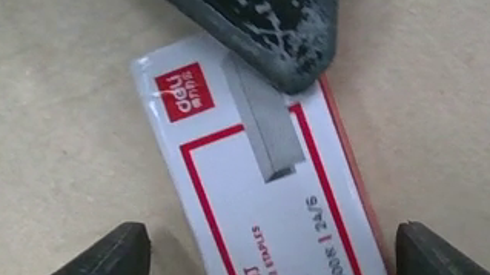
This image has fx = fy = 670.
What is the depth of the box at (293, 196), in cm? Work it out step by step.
True size ≈ 3.8 cm
Edge pixels: (194, 233), (354, 174)
Apparent size = √((354 − 194)² + (233 − 174)²) = 171 px
Distance = focal length × true size ÷ apparent size = 670 × 3.8 ÷ 171 = 14.9 cm
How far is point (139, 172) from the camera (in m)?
0.158
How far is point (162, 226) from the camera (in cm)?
15.9
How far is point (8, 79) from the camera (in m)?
0.158
